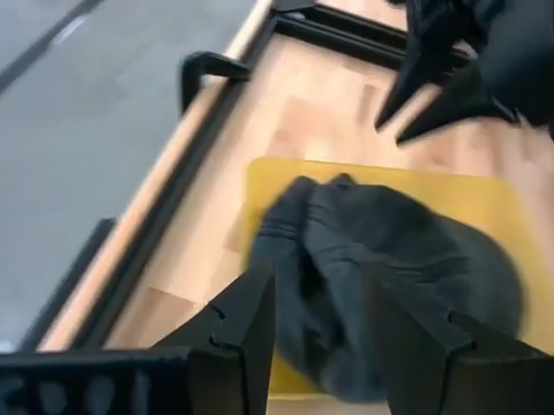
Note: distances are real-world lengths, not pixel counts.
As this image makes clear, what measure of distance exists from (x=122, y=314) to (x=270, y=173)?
0.19 metres

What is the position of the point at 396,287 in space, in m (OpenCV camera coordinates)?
(0.028, 0.019, 0.085)

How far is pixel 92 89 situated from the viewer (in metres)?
1.61

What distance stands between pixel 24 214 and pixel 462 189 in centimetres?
134.7

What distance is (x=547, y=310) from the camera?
0.35 metres

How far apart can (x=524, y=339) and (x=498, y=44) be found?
282mm

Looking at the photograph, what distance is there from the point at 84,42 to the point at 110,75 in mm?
263

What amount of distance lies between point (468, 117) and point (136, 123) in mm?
1502

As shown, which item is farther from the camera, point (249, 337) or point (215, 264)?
point (215, 264)

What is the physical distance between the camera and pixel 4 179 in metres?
1.32

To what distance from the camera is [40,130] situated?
4.772ft

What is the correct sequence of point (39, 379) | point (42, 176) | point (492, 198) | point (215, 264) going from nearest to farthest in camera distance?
1. point (39, 379)
2. point (215, 264)
3. point (492, 198)
4. point (42, 176)

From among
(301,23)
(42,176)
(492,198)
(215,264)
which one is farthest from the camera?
(42,176)

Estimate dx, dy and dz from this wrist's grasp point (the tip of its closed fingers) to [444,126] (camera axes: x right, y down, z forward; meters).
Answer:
(0.101, -0.076, 0.141)

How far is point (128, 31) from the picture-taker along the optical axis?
6.054 ft

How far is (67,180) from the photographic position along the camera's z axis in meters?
1.35

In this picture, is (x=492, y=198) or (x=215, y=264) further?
(x=492, y=198)

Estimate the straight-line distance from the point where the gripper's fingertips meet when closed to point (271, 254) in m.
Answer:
0.14

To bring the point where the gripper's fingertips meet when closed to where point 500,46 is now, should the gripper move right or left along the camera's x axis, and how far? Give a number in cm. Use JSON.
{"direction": "right", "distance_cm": 9.2}

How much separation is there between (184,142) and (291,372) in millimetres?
241

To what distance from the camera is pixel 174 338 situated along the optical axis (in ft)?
0.21

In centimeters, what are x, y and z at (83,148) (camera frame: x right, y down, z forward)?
(-73.3, -22.6, 143.9)

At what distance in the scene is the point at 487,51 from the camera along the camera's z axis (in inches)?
7.03

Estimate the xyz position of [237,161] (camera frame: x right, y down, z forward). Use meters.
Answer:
(-0.041, -0.047, 0.393)

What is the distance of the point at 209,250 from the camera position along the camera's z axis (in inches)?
13.21

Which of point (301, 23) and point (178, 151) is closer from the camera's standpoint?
point (178, 151)

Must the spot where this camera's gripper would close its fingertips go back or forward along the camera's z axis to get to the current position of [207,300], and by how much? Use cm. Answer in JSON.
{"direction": "forward", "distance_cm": 20.2}
